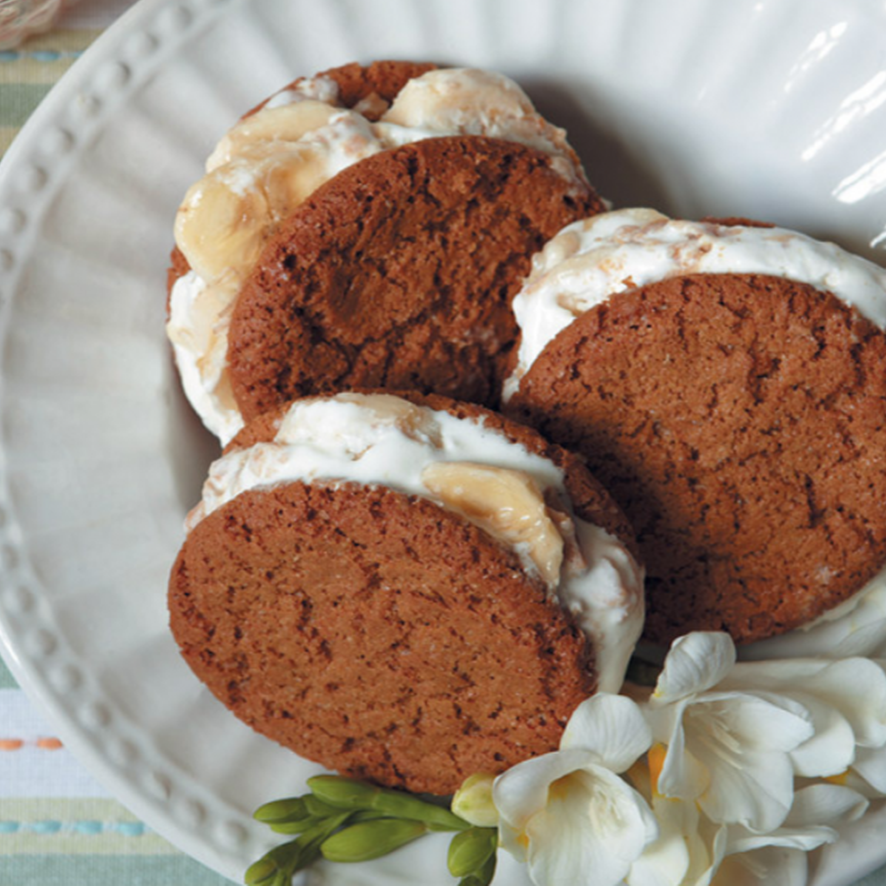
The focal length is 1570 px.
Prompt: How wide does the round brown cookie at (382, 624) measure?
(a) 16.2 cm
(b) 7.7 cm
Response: b

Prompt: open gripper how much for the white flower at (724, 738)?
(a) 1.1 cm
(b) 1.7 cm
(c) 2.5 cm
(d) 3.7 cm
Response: d

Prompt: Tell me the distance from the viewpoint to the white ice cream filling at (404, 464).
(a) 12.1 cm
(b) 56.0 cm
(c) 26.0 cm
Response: c

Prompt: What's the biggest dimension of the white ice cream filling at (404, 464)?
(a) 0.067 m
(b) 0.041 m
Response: a

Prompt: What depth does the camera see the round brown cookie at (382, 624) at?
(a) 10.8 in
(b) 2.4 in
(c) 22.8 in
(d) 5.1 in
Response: a

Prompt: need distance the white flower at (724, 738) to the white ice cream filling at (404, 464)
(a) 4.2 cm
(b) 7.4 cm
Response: b

